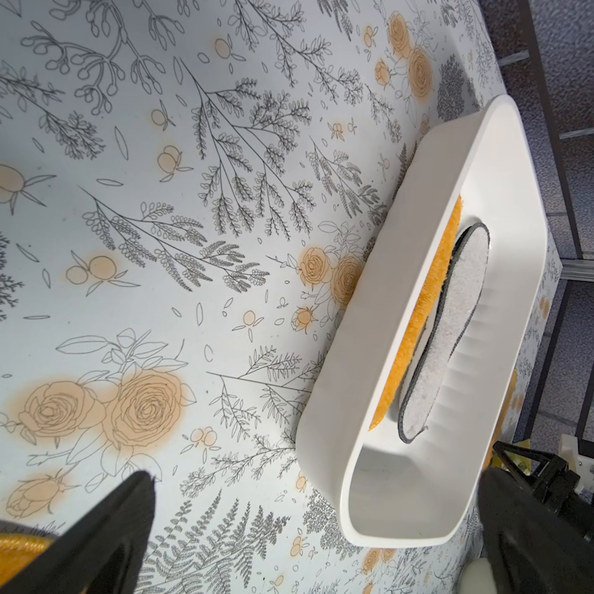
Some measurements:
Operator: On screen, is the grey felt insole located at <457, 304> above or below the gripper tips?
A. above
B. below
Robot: A
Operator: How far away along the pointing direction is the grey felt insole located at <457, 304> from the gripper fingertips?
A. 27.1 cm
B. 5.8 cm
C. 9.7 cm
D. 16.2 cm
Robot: A
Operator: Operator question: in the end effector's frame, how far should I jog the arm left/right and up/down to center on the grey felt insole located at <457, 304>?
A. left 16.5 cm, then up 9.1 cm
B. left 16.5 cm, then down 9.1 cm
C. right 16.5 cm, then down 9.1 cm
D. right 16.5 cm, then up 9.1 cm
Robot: C
